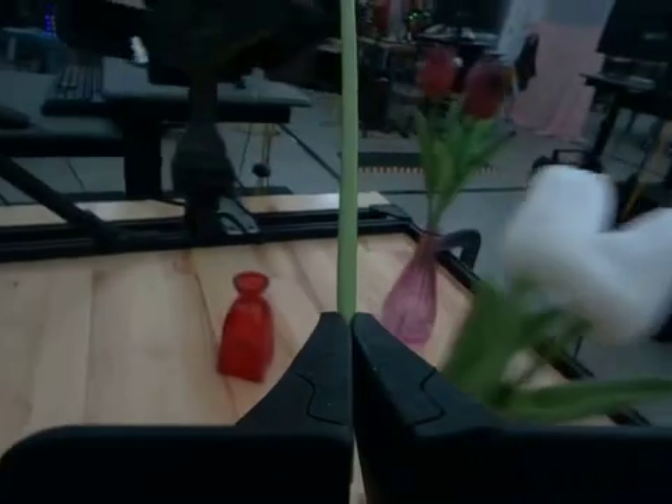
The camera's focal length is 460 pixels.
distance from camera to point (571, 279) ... 15.1 cm
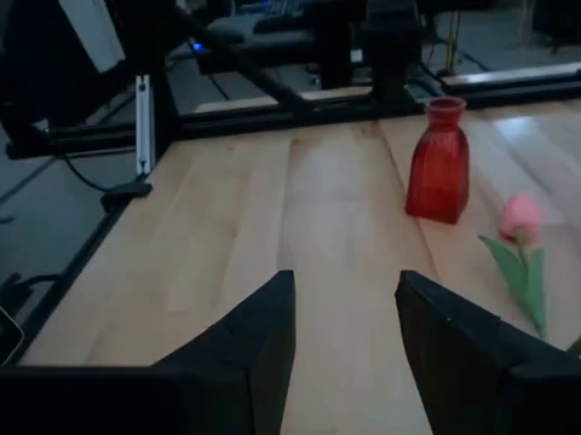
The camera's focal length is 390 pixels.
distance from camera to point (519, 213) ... 33.3 cm
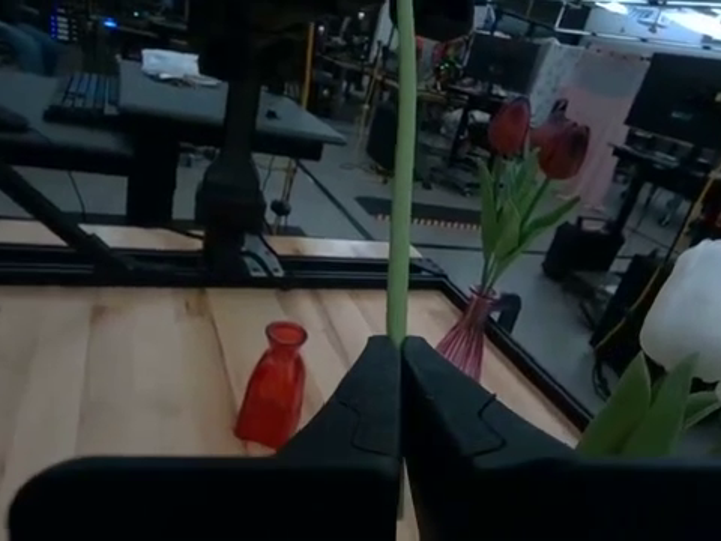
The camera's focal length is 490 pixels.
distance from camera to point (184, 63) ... 121.1 cm
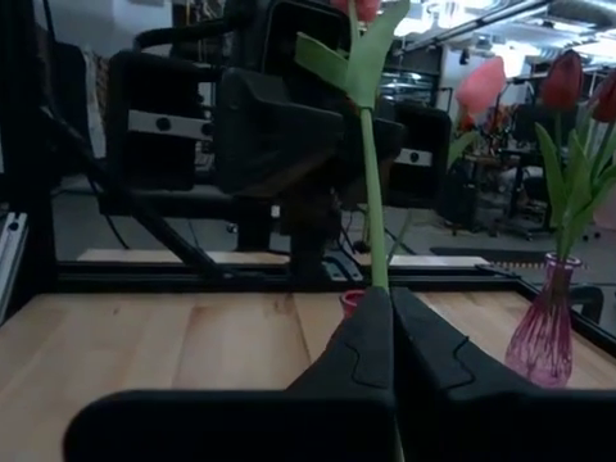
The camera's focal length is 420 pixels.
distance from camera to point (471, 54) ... 501.3 cm
